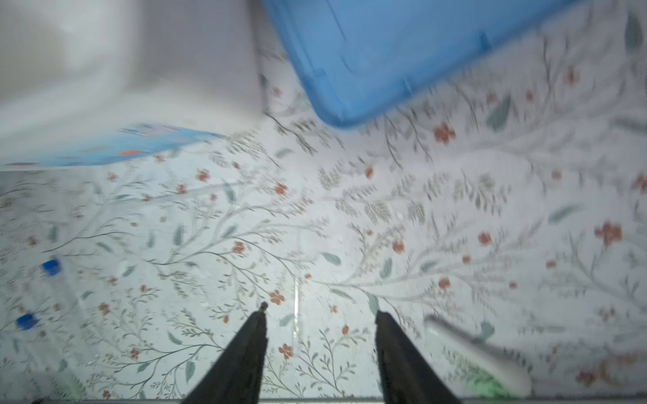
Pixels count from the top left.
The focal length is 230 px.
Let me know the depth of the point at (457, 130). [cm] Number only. 22.1
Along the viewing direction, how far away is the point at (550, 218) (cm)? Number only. 21.0
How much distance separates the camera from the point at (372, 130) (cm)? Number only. 23.9
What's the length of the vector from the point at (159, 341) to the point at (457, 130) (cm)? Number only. 44.9
